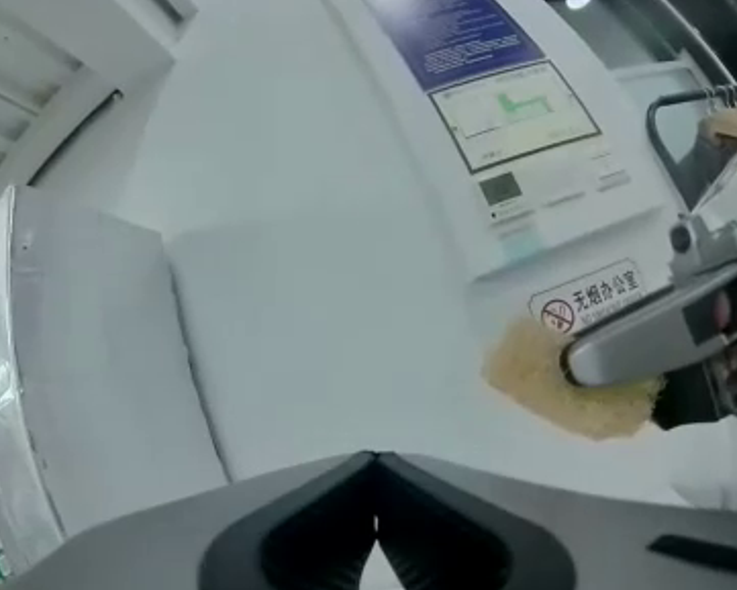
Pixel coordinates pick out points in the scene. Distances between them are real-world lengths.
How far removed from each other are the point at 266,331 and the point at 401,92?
0.57m

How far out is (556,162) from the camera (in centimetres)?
50.2

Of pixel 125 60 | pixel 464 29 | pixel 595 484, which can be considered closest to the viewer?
pixel 595 484

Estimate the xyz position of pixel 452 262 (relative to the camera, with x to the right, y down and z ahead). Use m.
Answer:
(0.154, -0.061, 0.555)

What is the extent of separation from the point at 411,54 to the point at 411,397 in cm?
72.7

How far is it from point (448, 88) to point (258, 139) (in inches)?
17.36

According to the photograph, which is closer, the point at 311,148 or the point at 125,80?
the point at 311,148

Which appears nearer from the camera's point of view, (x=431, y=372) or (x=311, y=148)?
(x=431, y=372)

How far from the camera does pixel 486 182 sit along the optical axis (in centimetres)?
52.3

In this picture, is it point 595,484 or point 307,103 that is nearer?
point 595,484

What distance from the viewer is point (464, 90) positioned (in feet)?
1.82

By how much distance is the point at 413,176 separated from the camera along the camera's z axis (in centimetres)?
58.6

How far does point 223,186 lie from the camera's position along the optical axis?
0.67 meters

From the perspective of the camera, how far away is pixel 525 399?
0.478 feet

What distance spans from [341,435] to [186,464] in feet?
0.97

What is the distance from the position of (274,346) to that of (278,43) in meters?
0.81

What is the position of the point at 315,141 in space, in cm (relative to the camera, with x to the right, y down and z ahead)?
(-11.6, -33.9, 63.5)

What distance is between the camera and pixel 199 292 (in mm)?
638

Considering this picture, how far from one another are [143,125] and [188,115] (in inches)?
7.80

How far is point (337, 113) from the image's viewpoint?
2.086 feet

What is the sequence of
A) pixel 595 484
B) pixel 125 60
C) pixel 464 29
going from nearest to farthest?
pixel 595 484, pixel 464 29, pixel 125 60

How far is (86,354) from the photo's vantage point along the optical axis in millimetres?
370

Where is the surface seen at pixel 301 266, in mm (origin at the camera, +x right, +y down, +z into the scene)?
(-134, -58, 604)
